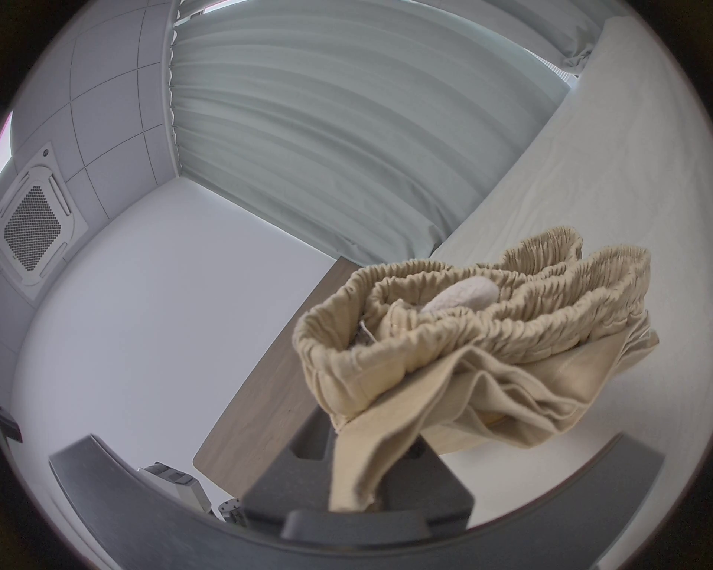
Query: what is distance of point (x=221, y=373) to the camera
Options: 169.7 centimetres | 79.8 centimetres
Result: 79.8 centimetres
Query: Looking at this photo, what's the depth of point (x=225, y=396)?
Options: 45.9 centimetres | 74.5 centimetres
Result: 74.5 centimetres
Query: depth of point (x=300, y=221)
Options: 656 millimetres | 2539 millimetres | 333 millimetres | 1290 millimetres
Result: 1290 millimetres
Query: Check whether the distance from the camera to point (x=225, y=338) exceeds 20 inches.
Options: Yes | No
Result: Yes
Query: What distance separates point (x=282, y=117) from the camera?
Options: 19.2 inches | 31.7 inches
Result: 31.7 inches
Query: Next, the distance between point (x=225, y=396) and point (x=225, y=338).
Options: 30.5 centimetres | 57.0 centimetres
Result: 30.5 centimetres
